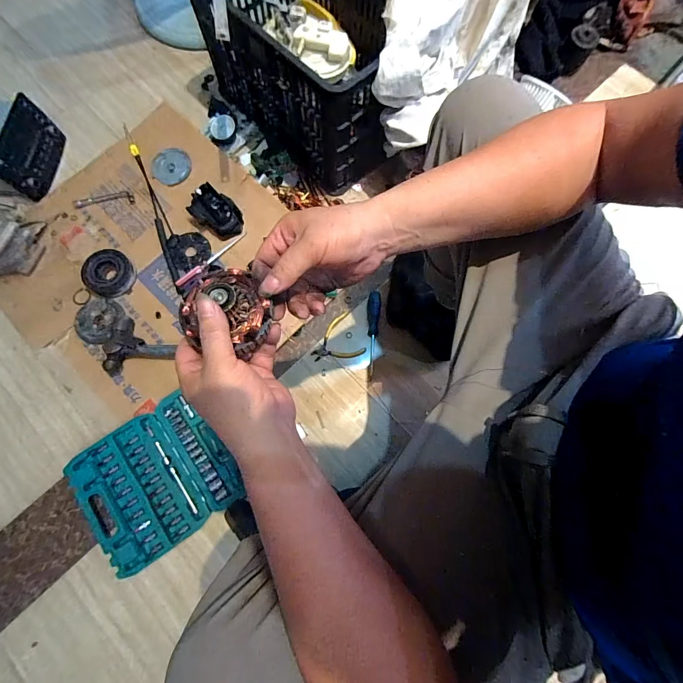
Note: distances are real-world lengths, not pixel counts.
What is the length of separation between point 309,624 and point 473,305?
0.341m

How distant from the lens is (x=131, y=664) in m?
0.657

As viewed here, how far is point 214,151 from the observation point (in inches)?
35.82

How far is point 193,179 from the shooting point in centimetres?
89.1

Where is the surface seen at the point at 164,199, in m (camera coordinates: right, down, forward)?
(-0.446, -0.357, 0.877)

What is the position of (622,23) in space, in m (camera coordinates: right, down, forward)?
(0.818, -0.925, 1.047)

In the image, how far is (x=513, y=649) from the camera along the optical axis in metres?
0.305

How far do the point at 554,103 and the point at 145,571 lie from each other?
1319mm

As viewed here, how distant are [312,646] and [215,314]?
0.233 meters

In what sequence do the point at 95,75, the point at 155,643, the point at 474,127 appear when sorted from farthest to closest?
1. the point at 95,75
2. the point at 155,643
3. the point at 474,127

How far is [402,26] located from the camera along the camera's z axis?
684 millimetres

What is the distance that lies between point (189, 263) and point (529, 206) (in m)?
0.721

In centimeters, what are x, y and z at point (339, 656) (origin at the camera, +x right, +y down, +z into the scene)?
(-0.1, 19.4, 21.4)

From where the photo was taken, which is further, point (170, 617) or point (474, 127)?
point (170, 617)

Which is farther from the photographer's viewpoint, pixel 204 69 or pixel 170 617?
pixel 204 69

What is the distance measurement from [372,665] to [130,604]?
0.709 metres

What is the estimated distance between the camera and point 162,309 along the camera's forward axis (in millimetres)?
797

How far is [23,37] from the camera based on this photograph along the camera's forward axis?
104.9 cm

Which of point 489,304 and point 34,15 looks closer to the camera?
point 489,304

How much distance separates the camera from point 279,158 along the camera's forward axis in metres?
0.908

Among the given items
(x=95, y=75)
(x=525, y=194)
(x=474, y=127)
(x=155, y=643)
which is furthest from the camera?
(x=95, y=75)

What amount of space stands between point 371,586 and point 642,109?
1.380ft

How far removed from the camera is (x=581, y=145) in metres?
0.305
